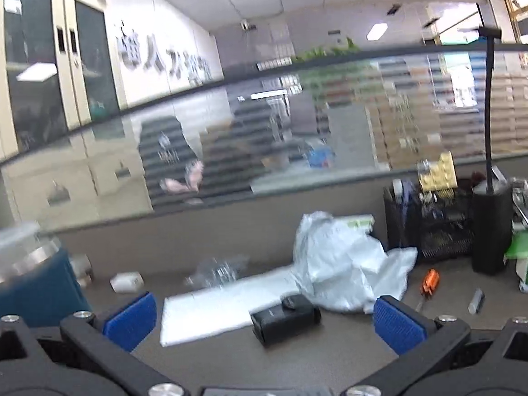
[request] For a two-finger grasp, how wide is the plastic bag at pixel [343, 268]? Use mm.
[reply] I'd say 160 millimeters.
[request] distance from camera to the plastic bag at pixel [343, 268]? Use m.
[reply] I'd say 0.420 meters.
